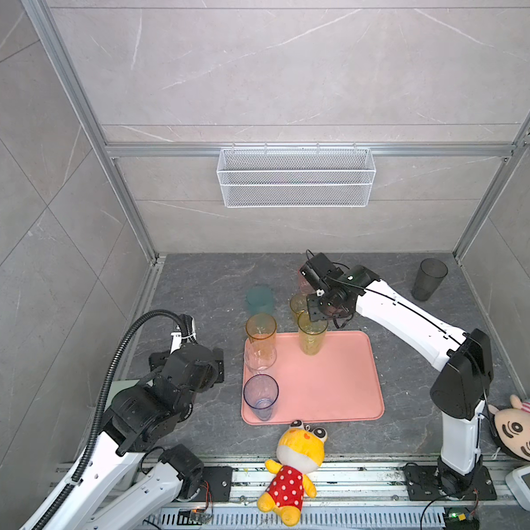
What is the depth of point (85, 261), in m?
0.879
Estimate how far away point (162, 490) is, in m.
0.595
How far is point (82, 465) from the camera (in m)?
0.419
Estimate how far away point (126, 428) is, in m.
0.438
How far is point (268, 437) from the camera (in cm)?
81.9
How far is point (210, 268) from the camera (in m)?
1.194
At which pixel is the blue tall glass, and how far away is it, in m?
(262, 394), 0.795 m
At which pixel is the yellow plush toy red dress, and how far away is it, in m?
(300, 449), 0.727 m
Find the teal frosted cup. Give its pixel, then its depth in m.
(255, 297), 0.977 m
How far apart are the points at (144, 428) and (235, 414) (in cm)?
45.1
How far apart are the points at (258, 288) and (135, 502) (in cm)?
69.8
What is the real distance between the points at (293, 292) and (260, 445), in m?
0.498
